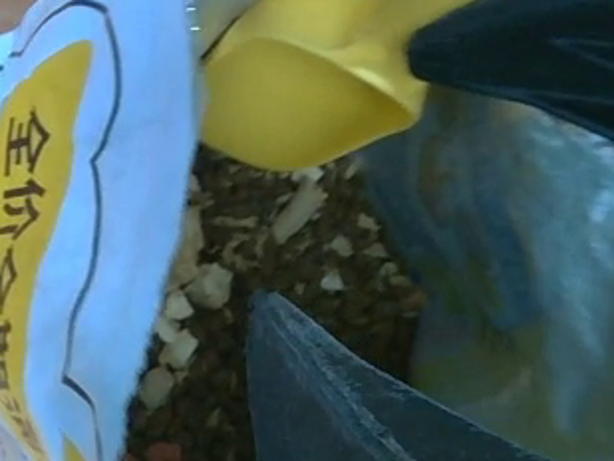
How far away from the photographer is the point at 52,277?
0.171m

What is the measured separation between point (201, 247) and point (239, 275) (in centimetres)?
1.8

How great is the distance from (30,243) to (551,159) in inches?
5.52

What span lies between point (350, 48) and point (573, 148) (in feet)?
0.201

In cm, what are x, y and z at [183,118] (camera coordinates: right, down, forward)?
(-2.2, -2.0, 15.2)

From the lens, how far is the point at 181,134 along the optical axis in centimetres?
15.2

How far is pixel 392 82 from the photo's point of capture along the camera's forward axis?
9.17 inches

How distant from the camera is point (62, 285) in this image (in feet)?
0.549

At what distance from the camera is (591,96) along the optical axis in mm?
191

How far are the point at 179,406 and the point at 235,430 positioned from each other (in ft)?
0.076

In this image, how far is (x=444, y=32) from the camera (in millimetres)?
196

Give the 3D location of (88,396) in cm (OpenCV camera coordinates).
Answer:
(-4.0, 3.1, 15.4)

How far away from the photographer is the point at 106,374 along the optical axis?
150mm

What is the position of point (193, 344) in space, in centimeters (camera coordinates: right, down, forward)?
(-4.4, 4.3, 32.7)

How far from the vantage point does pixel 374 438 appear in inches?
3.60

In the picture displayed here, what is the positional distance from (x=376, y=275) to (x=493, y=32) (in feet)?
0.631

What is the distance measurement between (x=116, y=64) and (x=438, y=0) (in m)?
0.076

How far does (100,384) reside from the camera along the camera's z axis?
0.151 m
